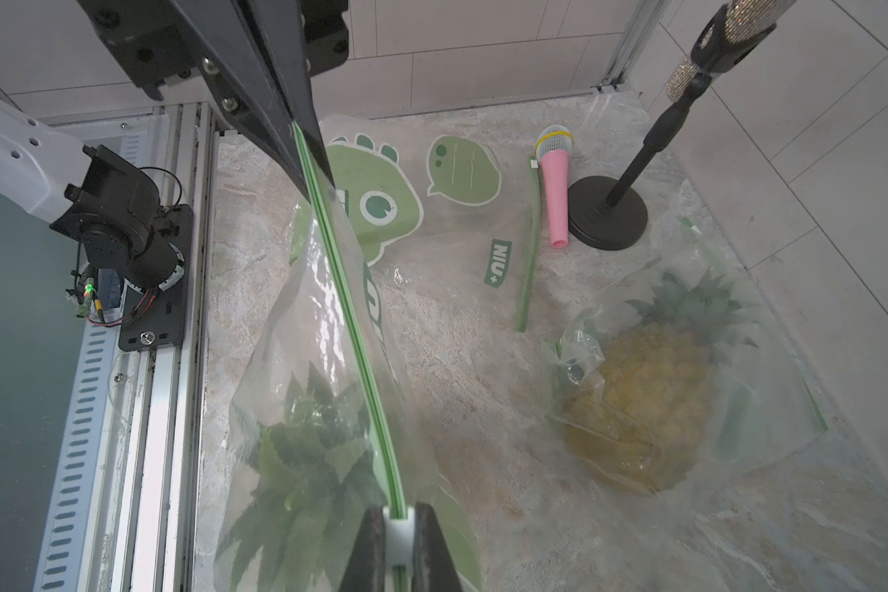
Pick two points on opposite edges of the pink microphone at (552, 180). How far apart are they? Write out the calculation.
Actual span ≈ 16.4 cm
Opposite edges: (550, 242), (554, 125)
Span in the image = √((554 - 550)² + (242 - 125)²) = 117 px
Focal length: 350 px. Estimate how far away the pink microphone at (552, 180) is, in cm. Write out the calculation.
Distance from the camera = focal length × actual span / span in the image = 350 × 16.4 / 117 = 49.1 cm
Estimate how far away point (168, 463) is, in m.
0.38
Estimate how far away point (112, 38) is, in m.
0.14
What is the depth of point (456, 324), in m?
0.45
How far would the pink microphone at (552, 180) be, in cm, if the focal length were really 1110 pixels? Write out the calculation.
Distance from the camera = focal length × actual span / span in the image = 1110 × 16.4 / 117 = 155.6 cm
